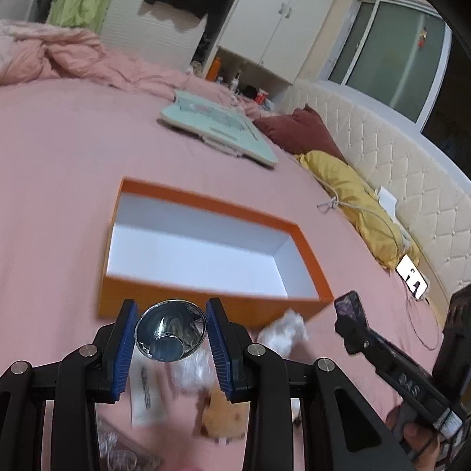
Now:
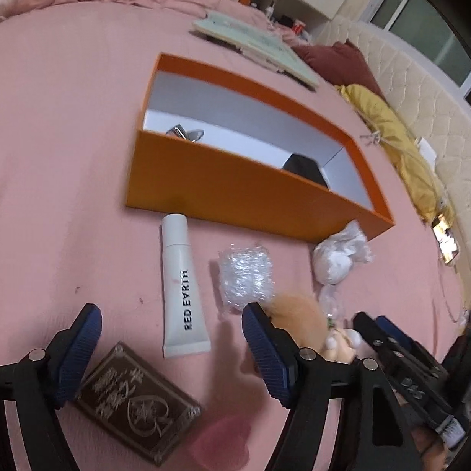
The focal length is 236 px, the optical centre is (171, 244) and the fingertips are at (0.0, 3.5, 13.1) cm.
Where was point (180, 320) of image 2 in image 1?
[142, 402]
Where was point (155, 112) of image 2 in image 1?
[121, 227]
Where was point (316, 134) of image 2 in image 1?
[263, 229]
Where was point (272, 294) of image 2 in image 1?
[212, 380]
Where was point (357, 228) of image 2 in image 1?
[293, 313]
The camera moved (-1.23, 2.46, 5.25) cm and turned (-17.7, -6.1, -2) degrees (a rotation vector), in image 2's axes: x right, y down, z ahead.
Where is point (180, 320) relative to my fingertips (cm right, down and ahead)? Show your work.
In image 1: (142, 402)
Lens distortion: too large to triangulate
Estimated depth: about 12.5 cm
Right of the camera = (x - centre x) * depth / focal length = (180 - 171) * 12.5 / 236 = 0.5 cm
Down from the camera = (y - centre y) * depth / focal length = (320 - 244) * 12.5 / 236 = 4.0 cm
From the fingertips = (right, down, depth) - fingertips = (0.5, 4.0, 12.5) - (0.0, 3.5, 13.1) = (0.5, 0.5, -0.6) cm
Between the fingers? yes
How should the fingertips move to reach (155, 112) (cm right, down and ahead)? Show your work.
In image 1: (121, 227)
Lens distortion: too large to triangulate
Estimated depth: about 20.8 cm
Right of the camera: about -1.7 cm
Down from the camera: about -13.2 cm
From the fingertips = (right, down, depth) - fingertips = (-1.7, -13.2, 20.8) - (0.0, 3.5, 13.1) = (-1.7, -16.7, 7.7) cm
Between the fingers? no
